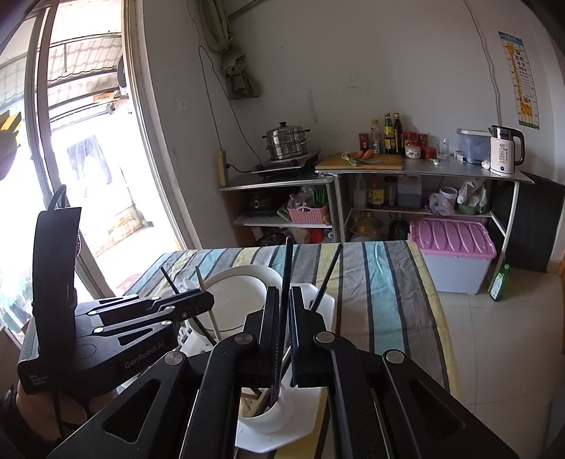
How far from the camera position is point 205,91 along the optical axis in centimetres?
118.7

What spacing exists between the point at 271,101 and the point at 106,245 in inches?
124.27

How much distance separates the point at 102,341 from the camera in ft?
0.284

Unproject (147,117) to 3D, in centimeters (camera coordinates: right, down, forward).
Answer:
(-74.6, -63.2, 97.4)

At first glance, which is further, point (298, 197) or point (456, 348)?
point (298, 197)

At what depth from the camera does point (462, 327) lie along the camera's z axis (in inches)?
31.73

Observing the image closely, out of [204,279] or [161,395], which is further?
[204,279]

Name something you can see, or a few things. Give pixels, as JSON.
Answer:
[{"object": "black chopstick", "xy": [287, 270]}, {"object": "green bottle", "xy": [499, 283]}]

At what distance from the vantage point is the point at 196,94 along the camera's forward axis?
1.140 m

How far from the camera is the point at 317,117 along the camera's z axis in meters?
1.383

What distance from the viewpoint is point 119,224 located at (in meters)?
2.933

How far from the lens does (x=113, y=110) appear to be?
216.6 cm

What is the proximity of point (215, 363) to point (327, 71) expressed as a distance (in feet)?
5.267

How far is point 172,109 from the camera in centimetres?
102.5

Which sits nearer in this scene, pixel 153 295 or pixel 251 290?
pixel 251 290

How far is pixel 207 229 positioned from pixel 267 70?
120.7 cm

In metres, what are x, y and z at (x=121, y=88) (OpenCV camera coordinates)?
(-1.660, -1.482, 1.530)

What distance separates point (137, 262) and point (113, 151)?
1462 millimetres
